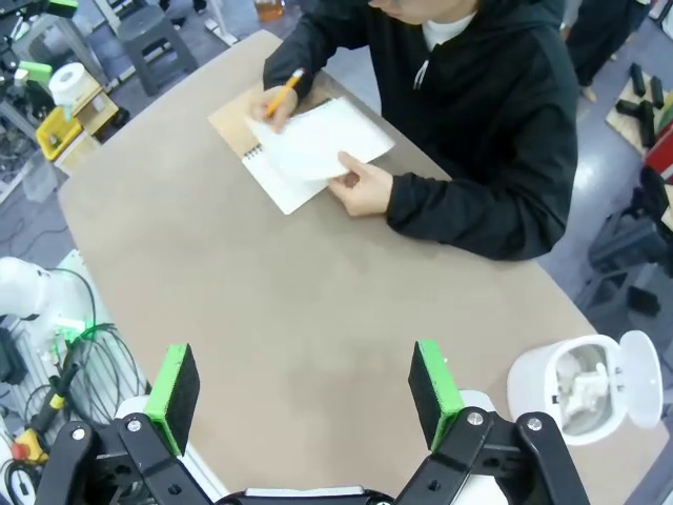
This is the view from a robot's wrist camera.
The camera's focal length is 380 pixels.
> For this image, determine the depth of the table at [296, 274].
580 millimetres
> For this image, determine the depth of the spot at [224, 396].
533 millimetres
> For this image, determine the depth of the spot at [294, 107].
631 millimetres
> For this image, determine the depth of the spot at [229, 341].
556 millimetres
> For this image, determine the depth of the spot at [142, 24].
1540 millimetres
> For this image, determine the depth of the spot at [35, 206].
1744 millimetres
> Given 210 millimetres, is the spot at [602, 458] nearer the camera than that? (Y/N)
N
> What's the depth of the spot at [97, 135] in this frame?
1731 millimetres
